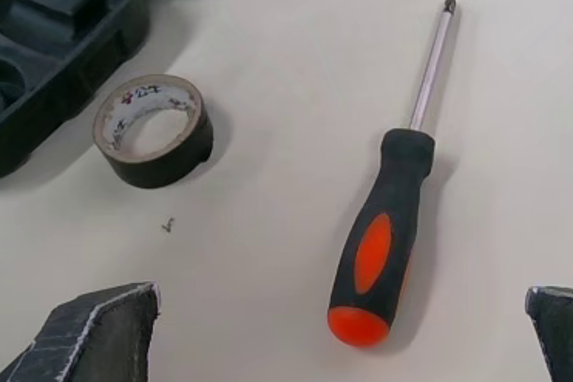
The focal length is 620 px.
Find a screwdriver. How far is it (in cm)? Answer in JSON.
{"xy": [376, 259], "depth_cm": 21.4}
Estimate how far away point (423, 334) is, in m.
0.221
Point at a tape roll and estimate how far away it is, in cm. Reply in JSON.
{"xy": [149, 95], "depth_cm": 28.2}
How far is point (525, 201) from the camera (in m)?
0.235
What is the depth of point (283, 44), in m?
0.293
